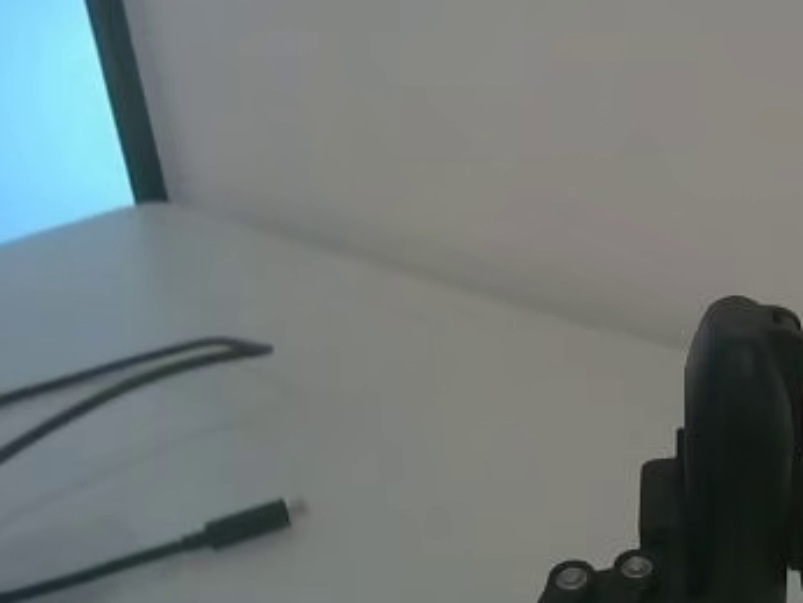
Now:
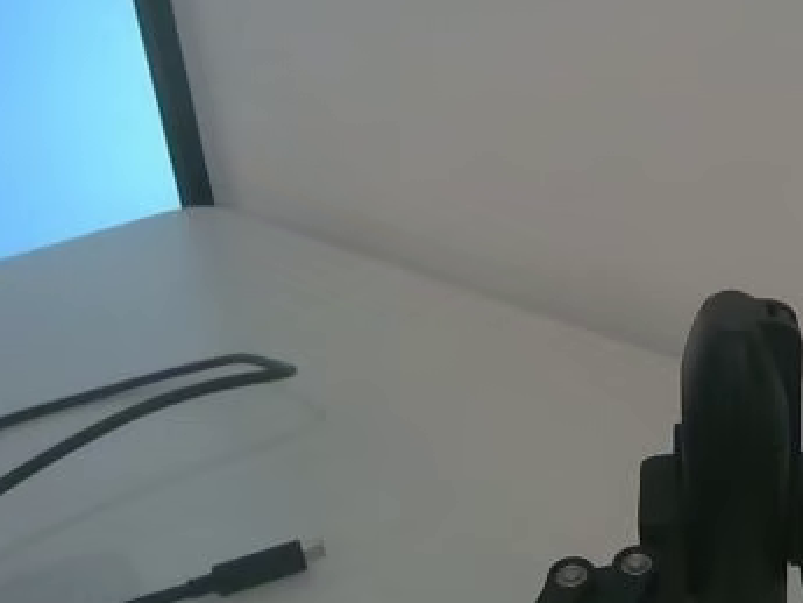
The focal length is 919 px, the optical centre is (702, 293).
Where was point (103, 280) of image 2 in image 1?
[67, 274]
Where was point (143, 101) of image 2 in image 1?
[95, 100]
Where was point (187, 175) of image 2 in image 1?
[140, 173]
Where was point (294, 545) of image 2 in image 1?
[279, 504]
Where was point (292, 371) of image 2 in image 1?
[266, 349]
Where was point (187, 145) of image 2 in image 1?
[141, 143]
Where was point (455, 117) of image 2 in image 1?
[409, 115]
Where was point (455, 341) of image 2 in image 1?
[415, 323]
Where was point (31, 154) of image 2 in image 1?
out of view
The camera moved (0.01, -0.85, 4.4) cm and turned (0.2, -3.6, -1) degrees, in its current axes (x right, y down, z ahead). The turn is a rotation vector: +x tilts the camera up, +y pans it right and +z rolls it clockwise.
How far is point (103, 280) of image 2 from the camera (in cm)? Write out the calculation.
In image 1: (67, 274)
Lens distortion: too large to triangulate
Depth by eye ≈ 55.1 cm
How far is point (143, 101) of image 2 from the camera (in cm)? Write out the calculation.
In image 1: (95, 100)
Lens distortion: too large to triangulate
Depth by eye ≈ 68.1 cm
